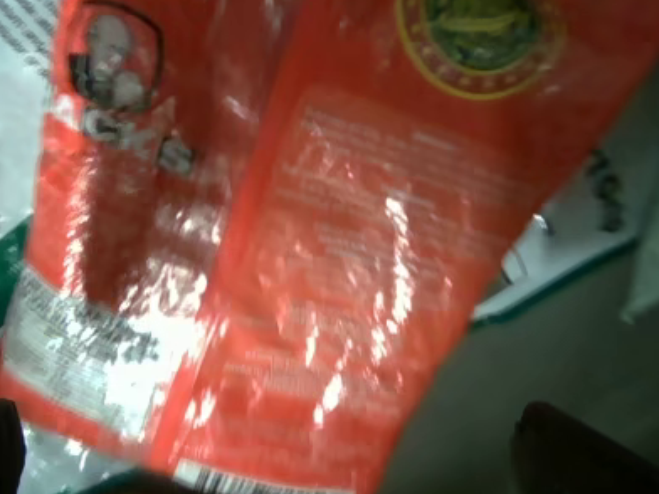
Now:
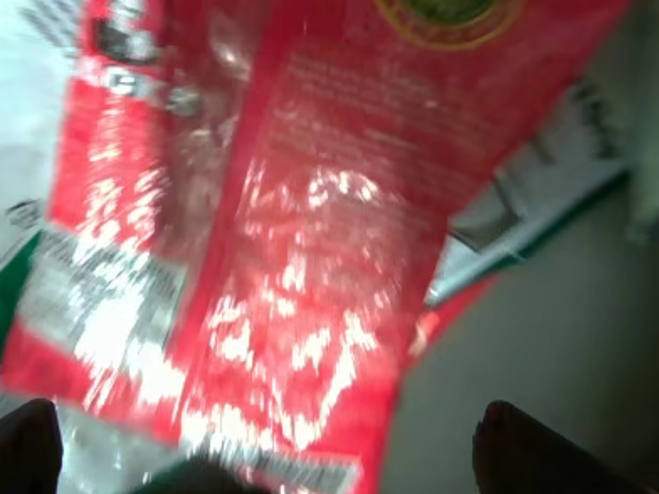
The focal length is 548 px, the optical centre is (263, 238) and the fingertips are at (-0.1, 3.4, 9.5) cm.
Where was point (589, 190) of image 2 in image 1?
[586, 260]
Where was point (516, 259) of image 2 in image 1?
[486, 323]
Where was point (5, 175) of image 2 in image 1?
out of view
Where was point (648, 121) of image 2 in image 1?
out of view
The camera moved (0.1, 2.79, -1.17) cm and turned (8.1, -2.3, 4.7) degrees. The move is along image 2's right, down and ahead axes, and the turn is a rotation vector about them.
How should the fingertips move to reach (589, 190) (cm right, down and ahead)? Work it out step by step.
Same point in image 1: (586, 260)
Lens distortion: small
With the camera's turn undone = (586, 260) rotated by (-8.1, 2.3, -4.7) degrees = (625, 311)
Parallax in y = 311 - 190 = 121 px
Pixels from centre = 311 - 238 = 73 px
Depth = (focal length · move down - pixels from centre · move ahead) / parallax = (548 · 2.79 - 73 · (-1.17)) / 121 = (1528.92 - (-85.41)) / 121 = 1614.33 / 121 = 13.3 cm
Right of the camera = (x - centre x) · depth / focal length = (589 - 263) · 13.3 / 548 = 7.9 cm
Down from the camera = (y - centre y) · depth / focal length = (190 - 238) · 13.3 / 548 = -1.2 cm
From the fingertips = (right, down, depth) - fingertips = (7.9, -1.2, 13.3) - (-0.1, 3.4, 9.5) = (8.0, -4.6, 3.8) cm
Between the fingers? no
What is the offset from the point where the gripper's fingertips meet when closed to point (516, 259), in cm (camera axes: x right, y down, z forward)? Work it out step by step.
Same point in image 1: (486, 323)
Lens distortion: small
With the camera's turn undone = (486, 323) rotated by (-8.1, 2.3, -4.7) degrees = (529, 386)
Parallax in y = 386 - 259 = 127 px
Pixels from centre = 386 - 238 = 148 px
Depth = (focal length · move down - pixels from centre · move ahead) / parallax = (548 · 2.79 - 148 · (-1.17)) / 127 = (1528.92 - (-173.16)) / 127 = 1702.08 / 127 = 13.4 cm
Right of the camera = (x - centre x) · depth / focal length = (516 - 263) · 13.4 / 548 = 6.2 cm
Down from the camera = (y - centre y) · depth / focal length = (259 - 238) · 13.4 / 548 = 0.5 cm
From the fingertips = (right, down, depth) - fingertips = (6.2, 0.5, 13.4) - (-0.1, 3.4, 9.5) = (6.3, -2.9, 3.9) cm
Between the fingers? no
